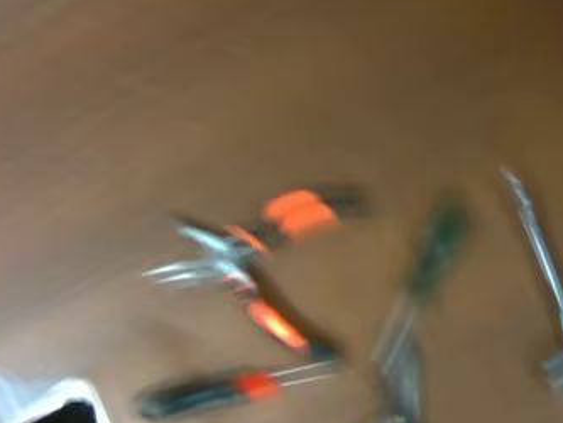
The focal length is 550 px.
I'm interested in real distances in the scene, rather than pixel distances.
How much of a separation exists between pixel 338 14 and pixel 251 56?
0.251 ft

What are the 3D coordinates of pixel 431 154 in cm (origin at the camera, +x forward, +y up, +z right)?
(38.8, 4.1, 10.9)

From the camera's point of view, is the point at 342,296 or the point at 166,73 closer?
the point at 342,296

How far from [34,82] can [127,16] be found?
0.096m

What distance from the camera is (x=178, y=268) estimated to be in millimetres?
420

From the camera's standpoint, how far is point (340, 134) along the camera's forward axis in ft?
1.344

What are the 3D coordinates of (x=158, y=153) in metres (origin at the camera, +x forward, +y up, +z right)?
(0.446, 0.045, -0.094)

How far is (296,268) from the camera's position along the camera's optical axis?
1.300 feet

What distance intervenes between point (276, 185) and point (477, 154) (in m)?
0.148

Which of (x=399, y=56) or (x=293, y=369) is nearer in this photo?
(x=293, y=369)

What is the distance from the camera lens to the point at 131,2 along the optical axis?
1.591 ft

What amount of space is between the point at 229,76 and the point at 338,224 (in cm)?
15.0

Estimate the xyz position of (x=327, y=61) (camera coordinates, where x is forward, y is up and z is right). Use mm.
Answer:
(426, 115, 36)

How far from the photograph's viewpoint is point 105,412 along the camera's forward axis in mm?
411

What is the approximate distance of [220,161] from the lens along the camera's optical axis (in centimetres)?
43.0

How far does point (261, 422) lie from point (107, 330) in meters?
0.135

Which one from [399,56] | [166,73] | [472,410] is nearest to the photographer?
[472,410]

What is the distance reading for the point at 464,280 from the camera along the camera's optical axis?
14.28 inches

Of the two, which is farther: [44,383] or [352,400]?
[44,383]

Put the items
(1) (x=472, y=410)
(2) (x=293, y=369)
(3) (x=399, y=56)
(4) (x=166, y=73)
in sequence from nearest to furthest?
(1) (x=472, y=410)
(2) (x=293, y=369)
(3) (x=399, y=56)
(4) (x=166, y=73)

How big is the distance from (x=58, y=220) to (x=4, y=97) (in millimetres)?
125

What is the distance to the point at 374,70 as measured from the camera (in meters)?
0.414

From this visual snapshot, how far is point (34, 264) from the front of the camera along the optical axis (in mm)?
453
